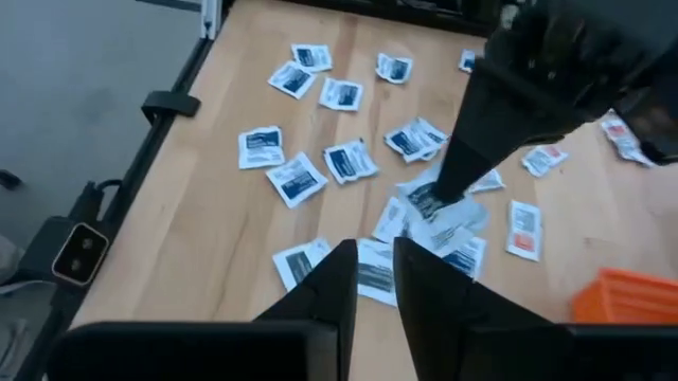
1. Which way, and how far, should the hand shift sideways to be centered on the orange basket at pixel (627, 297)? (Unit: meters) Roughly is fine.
Right: 0.25 meters
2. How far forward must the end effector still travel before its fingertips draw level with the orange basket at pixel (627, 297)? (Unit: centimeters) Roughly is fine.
About 16 centimeters
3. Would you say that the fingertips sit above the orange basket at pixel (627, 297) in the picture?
Yes
